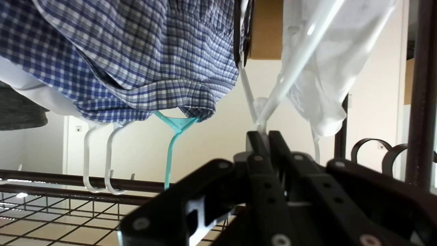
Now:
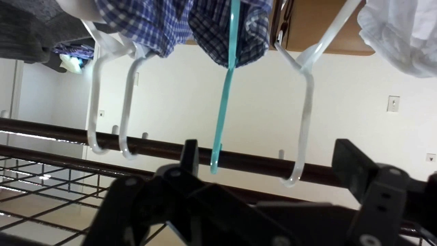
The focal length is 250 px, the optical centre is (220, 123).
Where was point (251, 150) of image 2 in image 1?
[228, 154]
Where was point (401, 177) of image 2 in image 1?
on the gripper
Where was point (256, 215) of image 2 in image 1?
on the gripper
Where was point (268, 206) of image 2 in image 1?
on the gripper
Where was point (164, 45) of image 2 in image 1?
[138, 116]
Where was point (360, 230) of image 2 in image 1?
on the gripper
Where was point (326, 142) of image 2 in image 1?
[294, 141]
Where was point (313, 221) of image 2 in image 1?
on the gripper
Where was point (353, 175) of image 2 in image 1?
on the gripper
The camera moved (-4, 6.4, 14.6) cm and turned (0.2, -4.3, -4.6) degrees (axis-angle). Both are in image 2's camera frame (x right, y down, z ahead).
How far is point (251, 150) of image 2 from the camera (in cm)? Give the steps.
In image 1: (228, 154)
Lens distortion: small
With the camera's turn undone = (228, 154) rotated by (-0.2, 4.3, 4.6) degrees = (244, 156)
Disparity in x = 244 - 251 = -7 px, too small to triangulate
Depth by eye ~ 195.5 cm
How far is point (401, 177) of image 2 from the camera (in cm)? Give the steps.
In image 1: it moves with the camera, so can't triangulate
Depth by eye ~ 11.1 cm
